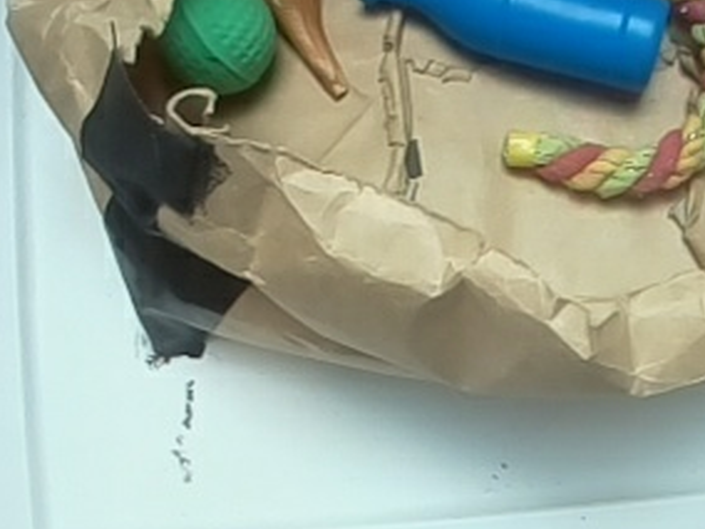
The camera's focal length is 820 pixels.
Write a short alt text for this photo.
A crumpled brown paper container patched with black tape holds several colorful toys on a white surface.
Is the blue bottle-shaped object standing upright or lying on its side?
Lying on its side
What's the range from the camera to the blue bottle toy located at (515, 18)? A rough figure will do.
Roughly 0.30 metres.
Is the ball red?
No, it's green.
